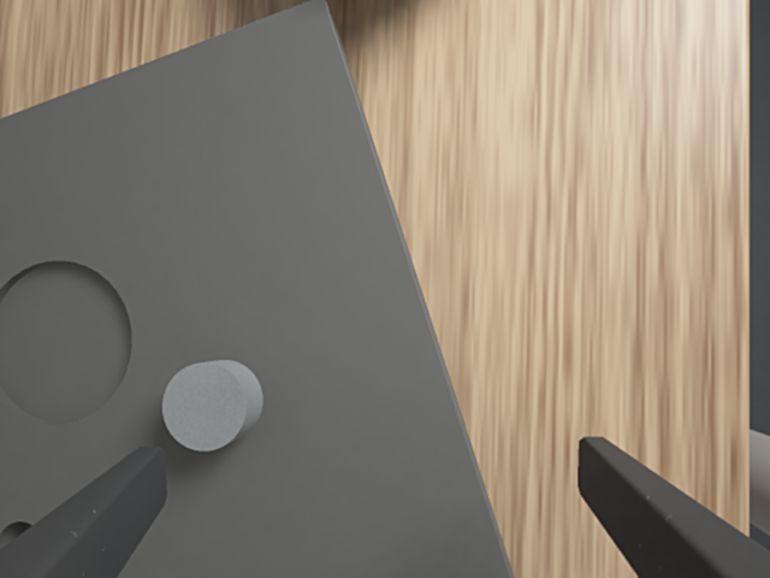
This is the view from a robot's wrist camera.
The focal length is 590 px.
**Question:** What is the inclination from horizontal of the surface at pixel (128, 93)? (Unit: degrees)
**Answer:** 0

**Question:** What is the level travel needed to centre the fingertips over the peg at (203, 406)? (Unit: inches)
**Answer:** 2.0

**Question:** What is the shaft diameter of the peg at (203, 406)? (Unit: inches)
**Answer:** 0.9

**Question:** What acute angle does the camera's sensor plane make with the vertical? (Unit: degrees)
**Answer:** 82

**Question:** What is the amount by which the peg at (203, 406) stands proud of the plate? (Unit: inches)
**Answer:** 0.6

